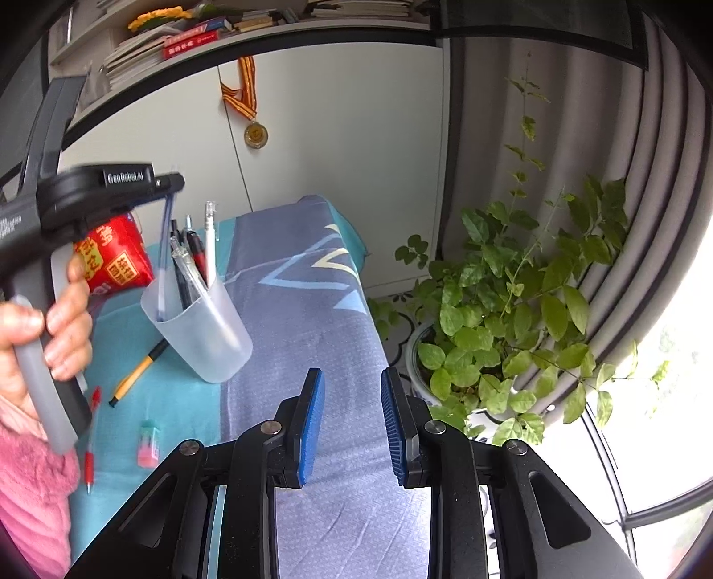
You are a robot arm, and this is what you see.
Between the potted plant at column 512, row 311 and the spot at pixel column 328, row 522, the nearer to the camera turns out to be the spot at pixel column 328, row 522.
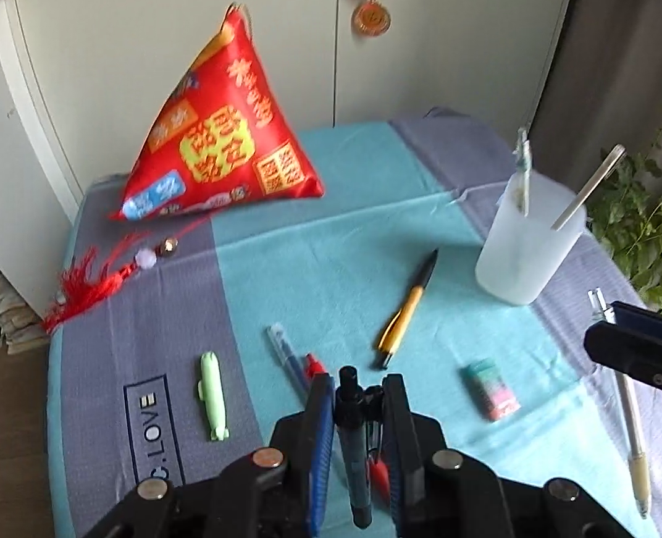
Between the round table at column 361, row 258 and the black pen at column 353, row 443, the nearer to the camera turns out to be the black pen.
